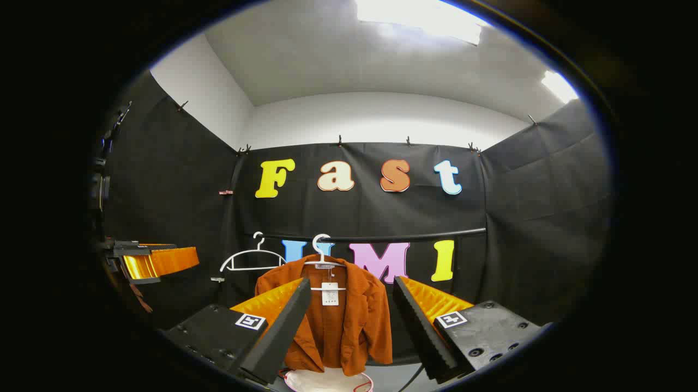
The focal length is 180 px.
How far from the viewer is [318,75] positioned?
1736 mm

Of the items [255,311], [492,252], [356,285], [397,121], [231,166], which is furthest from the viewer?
[397,121]

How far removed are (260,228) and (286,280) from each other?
749mm

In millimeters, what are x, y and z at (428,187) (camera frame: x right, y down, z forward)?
(543, -102, 1130)

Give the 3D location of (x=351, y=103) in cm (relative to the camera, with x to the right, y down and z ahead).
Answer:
(2.0, -147.8, 200.0)

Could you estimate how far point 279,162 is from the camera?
123.6 centimetres

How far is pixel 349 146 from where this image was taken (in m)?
1.275

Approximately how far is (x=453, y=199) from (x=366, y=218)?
25.47 inches

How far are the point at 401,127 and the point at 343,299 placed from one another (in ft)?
6.558

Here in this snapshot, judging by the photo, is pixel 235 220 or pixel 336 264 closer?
pixel 336 264

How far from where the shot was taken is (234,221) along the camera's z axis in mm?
1076

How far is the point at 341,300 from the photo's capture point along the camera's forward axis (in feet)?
1.556

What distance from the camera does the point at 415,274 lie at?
91.9 centimetres

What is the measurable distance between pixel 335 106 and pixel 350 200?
5.461ft

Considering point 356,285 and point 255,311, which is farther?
point 356,285

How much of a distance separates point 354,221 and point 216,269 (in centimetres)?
106.0

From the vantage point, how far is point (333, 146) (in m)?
1.278

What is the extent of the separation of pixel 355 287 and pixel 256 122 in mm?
2530

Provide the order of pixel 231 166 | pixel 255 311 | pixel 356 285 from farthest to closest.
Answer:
pixel 231 166, pixel 356 285, pixel 255 311

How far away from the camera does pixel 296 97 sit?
82.49 inches

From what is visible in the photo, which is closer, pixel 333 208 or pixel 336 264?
pixel 336 264

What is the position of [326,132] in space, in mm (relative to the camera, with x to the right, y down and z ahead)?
(-266, -878, 1823)

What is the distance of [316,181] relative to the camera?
3.853ft
